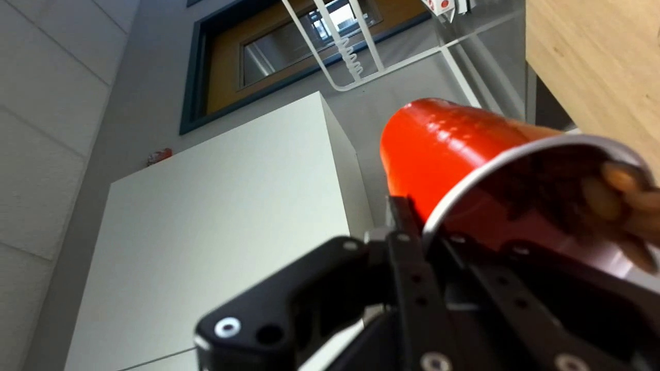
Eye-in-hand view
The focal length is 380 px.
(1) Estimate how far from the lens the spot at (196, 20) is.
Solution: From the lens, the spot at (196, 20) is about 84.8 inches away.
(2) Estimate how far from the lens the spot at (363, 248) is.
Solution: From the lens, the spot at (363, 248) is about 4.7 inches away.
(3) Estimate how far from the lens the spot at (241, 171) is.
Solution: From the lens, the spot at (241, 171) is about 40.2 inches away.
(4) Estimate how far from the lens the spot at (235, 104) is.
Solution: From the lens, the spot at (235, 104) is about 65.8 inches away.
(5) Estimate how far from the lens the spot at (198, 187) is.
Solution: From the lens, the spot at (198, 187) is about 41.1 inches away.
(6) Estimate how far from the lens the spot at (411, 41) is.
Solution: From the lens, the spot at (411, 41) is about 61.4 inches away.
